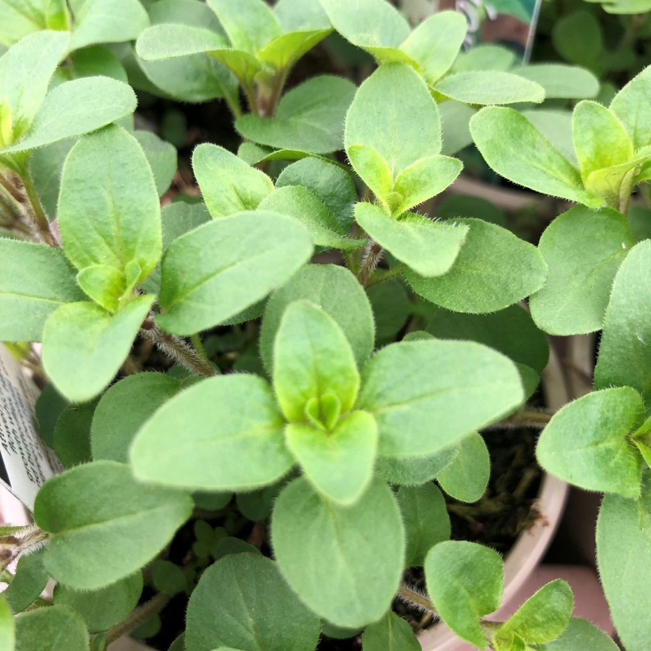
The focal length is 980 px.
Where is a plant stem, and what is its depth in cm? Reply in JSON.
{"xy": [177, 349], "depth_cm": 17.1}
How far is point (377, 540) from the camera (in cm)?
14.0
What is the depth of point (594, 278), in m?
0.172
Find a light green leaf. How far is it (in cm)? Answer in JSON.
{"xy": [214, 437], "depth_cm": 13.4}
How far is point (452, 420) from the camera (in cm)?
13.5
